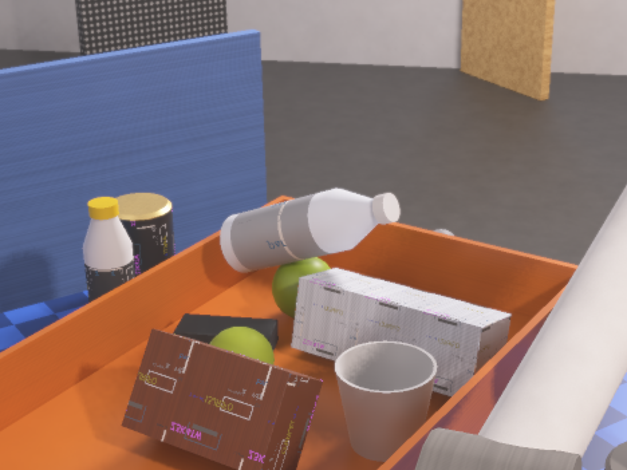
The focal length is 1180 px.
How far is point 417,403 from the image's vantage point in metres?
1.025

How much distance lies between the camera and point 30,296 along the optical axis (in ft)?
5.625

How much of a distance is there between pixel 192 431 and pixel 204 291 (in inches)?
13.26

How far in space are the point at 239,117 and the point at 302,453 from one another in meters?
0.830

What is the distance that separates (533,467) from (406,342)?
0.466 meters

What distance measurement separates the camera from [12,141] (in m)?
1.623

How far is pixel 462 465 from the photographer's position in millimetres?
684

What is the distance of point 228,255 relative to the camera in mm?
1275

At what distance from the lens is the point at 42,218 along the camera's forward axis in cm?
168.4

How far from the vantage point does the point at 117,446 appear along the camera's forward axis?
1085mm

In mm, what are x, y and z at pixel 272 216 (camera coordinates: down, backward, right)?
(-19, -1240, -42)

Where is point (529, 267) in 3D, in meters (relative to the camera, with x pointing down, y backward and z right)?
(0.035, -1.273, 0.234)

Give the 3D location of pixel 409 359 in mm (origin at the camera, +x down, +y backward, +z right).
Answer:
(115, -1083, 88)

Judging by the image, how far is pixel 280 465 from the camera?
3.297 ft

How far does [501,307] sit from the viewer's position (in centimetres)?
131.2
